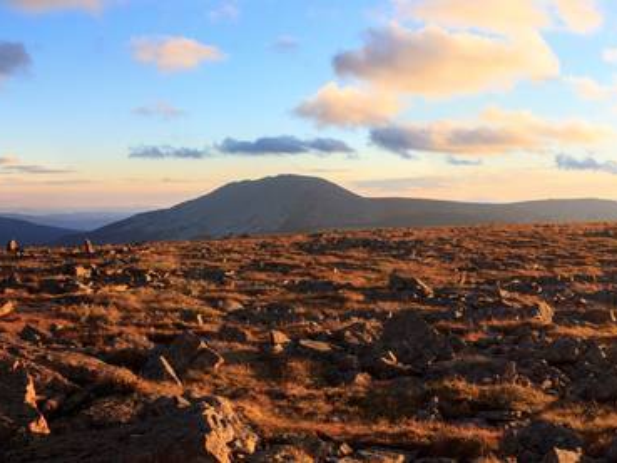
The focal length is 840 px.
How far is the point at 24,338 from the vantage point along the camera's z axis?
23425 mm

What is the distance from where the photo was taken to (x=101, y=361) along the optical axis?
809 inches

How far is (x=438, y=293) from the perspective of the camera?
3810cm

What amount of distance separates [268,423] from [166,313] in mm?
13875

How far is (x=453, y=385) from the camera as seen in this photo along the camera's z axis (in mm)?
21034

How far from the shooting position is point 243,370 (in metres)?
22.6

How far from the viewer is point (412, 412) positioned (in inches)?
763

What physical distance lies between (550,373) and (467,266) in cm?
2656

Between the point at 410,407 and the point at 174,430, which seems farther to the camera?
the point at 410,407

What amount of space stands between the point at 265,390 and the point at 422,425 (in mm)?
4832

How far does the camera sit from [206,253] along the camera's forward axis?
5229 cm

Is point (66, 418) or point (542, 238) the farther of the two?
point (542, 238)

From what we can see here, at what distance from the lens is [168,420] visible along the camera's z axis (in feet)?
44.7

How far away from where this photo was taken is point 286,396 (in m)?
20.6

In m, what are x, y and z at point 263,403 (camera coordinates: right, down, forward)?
(-1.02, 4.01, 19.69)

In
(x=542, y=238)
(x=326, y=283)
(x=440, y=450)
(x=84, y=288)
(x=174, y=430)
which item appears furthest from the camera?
(x=542, y=238)

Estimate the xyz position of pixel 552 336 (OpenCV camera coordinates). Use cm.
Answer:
(868, 374, 2928)

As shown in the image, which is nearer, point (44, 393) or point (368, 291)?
point (44, 393)

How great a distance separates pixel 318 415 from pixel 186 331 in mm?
8532

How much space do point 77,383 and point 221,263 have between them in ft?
92.0

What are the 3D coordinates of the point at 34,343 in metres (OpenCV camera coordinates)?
(-7.08, 2.92, 22.47)

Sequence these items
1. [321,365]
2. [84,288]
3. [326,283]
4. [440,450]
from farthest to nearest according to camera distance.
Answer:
[326,283]
[84,288]
[321,365]
[440,450]

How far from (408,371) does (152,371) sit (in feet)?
22.9
